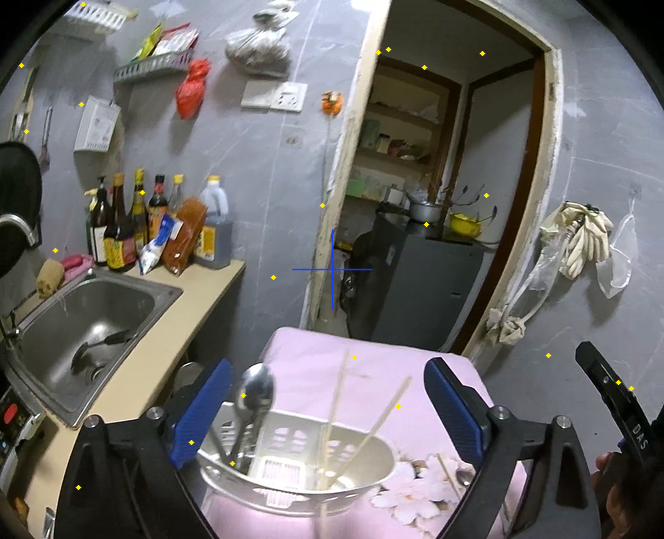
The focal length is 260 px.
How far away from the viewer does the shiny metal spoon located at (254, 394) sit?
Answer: About 20.6cm
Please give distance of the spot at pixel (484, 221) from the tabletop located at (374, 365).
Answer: About 121.1cm
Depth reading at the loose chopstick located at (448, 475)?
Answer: About 27.2cm
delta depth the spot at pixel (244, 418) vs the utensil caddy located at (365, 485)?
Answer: About 4.0cm
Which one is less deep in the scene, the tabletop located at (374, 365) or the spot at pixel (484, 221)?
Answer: The tabletop located at (374, 365)
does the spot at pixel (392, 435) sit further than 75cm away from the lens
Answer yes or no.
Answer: No
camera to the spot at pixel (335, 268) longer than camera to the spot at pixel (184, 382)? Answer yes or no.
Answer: Yes
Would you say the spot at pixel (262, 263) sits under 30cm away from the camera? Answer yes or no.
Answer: No
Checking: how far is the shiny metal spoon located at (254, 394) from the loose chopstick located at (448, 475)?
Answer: About 31.1cm
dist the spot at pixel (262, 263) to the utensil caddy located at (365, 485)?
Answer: About 68.3cm
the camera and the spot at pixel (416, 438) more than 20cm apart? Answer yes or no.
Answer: Yes
